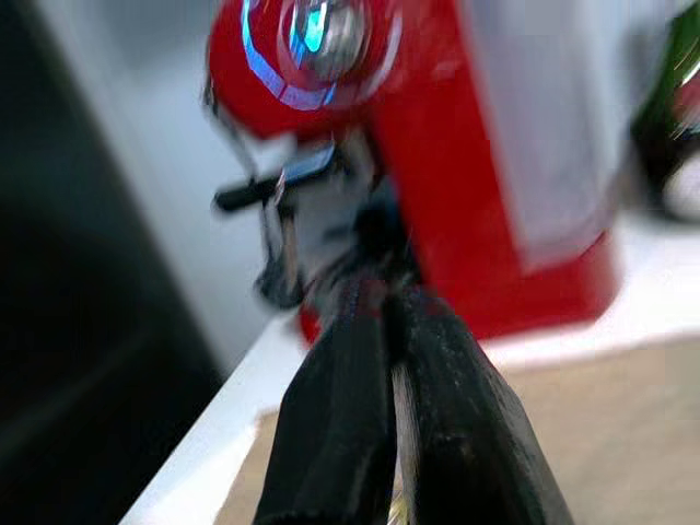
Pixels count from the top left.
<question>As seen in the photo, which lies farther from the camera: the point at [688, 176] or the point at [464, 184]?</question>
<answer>point at [688, 176]</answer>
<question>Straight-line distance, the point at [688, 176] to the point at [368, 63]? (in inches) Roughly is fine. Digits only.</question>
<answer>11</answer>
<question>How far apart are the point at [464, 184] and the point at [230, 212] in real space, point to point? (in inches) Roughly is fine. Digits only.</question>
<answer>10</answer>
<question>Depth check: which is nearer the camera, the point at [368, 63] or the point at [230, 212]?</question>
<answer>point at [368, 63]</answer>
